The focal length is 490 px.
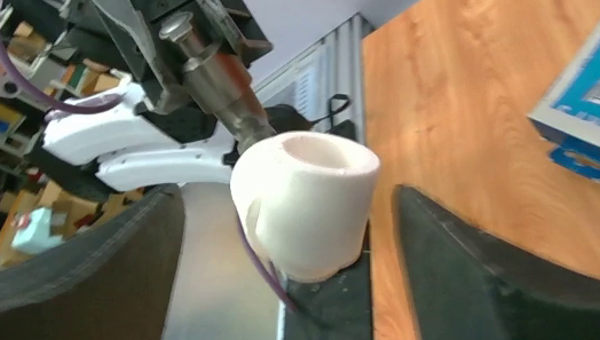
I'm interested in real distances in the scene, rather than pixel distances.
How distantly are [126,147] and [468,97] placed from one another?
363 millimetres

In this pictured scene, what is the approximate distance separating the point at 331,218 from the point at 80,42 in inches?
11.48

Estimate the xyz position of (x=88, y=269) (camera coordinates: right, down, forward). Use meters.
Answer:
(-0.035, 0.017, 0.083)

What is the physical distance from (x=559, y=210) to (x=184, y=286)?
1.808ft

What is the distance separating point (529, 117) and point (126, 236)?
383 millimetres

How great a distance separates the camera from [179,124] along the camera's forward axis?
427 mm

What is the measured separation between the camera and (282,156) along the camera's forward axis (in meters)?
0.167

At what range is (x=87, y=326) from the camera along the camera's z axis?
0.078m

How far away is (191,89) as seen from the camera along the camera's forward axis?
0.752 ft

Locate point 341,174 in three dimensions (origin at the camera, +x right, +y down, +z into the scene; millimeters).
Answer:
(14, 1, 160)

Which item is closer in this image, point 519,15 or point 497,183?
point 497,183

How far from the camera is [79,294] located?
0.244ft

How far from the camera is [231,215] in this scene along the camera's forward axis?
753 millimetres

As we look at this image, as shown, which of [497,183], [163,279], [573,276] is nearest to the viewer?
[573,276]

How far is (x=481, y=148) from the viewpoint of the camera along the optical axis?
0.468 meters

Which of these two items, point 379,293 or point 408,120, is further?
point 408,120

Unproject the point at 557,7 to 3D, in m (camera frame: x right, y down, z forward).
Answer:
(0.254, -0.160, 0.473)

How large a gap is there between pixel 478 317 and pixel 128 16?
0.727 feet

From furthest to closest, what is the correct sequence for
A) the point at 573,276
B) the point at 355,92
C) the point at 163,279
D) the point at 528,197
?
the point at 355,92, the point at 528,197, the point at 163,279, the point at 573,276

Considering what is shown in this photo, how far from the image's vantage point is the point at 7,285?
2.93 inches

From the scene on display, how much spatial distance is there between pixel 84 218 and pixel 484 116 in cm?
294.8

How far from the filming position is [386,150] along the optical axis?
1.852ft

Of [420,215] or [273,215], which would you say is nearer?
[420,215]
